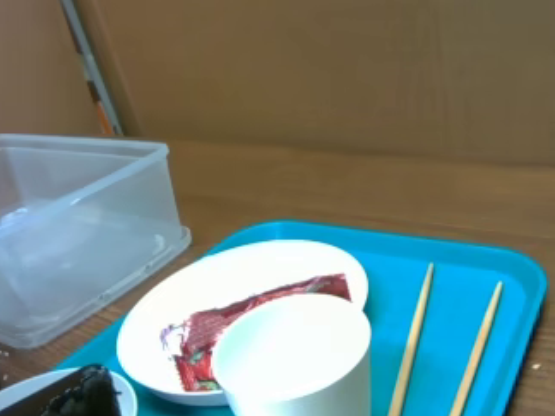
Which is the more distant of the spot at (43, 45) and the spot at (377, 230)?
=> The spot at (43, 45)
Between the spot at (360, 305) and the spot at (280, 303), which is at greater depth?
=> The spot at (360, 305)
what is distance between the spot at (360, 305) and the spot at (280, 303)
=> 11.5cm
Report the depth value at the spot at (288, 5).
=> 70.6cm
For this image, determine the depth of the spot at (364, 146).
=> 73.2cm
